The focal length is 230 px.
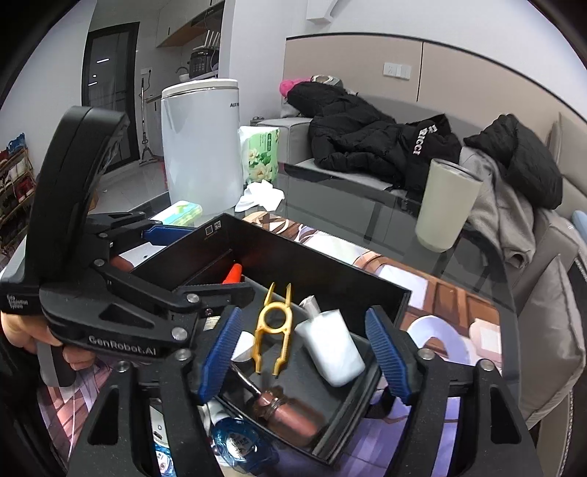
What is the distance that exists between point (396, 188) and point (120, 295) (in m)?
0.821

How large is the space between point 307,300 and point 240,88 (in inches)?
61.50

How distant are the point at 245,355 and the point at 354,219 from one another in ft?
0.928

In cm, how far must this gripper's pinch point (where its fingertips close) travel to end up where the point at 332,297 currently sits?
5.5

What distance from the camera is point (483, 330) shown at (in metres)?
0.190

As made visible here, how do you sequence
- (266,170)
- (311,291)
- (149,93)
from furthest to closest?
(149,93)
(266,170)
(311,291)

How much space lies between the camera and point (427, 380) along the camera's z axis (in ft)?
0.183

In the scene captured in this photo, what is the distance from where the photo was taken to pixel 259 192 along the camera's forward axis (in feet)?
1.252

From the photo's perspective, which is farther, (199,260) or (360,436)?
(199,260)

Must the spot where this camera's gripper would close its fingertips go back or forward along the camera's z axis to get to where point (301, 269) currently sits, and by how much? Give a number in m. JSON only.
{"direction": "forward", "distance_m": 0.054}

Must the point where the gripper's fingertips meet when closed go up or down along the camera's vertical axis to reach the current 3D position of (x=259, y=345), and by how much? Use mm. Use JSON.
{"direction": "down", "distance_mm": 38}

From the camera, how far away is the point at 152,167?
212.0cm

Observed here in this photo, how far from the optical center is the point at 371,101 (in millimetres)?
1122

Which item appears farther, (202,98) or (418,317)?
(202,98)

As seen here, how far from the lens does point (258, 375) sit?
6.05 inches

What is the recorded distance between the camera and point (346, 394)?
146mm

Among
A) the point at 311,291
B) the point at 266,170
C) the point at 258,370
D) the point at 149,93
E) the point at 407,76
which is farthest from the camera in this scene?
the point at 149,93

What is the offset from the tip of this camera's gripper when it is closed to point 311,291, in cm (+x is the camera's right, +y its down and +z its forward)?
(0.5, -0.5, 6.1)

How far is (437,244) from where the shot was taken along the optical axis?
300 millimetres

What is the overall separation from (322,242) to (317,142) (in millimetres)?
666

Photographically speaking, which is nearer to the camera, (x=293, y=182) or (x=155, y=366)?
(x=155, y=366)

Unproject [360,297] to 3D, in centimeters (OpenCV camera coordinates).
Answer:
(4.2, 3.3, 16.4)

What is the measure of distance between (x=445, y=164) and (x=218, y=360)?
13.98 inches

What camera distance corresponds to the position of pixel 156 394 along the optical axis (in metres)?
0.056

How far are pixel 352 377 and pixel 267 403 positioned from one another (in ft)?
0.191

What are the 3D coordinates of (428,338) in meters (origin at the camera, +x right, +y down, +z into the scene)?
(0.124, 0.084, 0.188)

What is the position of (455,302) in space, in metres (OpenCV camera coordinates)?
(0.186, 0.060, 0.225)
